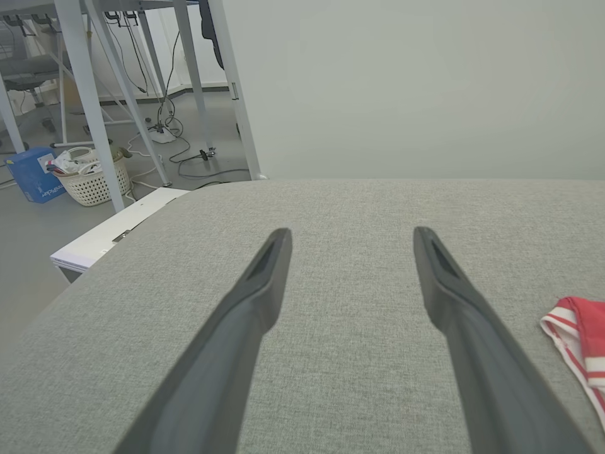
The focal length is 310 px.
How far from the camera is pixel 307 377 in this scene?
0.21 meters

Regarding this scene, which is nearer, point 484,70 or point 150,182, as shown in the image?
point 484,70

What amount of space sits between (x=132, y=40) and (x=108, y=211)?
5.031ft

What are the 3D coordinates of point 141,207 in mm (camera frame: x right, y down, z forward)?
(-433, -55, 884)

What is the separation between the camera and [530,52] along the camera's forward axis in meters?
0.45

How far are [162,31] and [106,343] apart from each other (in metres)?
2.84

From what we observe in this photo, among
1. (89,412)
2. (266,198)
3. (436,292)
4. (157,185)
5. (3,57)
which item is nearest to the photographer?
(436,292)

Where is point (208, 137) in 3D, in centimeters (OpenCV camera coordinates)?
(-48.8, -47.5, 166.3)

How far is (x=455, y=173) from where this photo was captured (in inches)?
24.04

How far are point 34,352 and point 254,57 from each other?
22.34 inches

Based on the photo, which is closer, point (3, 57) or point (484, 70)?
point (484, 70)

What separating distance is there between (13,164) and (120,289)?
160.6 cm

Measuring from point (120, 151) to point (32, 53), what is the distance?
133.2 centimetres

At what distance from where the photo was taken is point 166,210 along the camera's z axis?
0.46 metres

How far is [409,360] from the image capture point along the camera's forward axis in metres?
0.20

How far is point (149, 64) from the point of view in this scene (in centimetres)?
239.7

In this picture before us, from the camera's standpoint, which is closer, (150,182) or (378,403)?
(378,403)

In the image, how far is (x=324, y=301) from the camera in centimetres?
25.3

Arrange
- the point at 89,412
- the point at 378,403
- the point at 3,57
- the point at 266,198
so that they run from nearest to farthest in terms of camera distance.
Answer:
the point at 378,403 < the point at 89,412 < the point at 266,198 < the point at 3,57

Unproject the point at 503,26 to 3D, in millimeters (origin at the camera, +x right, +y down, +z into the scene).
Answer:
(324, -327, 442)

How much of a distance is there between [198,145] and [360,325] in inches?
68.55

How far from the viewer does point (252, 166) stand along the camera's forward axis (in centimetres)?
77.1

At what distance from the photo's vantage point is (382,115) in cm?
59.1
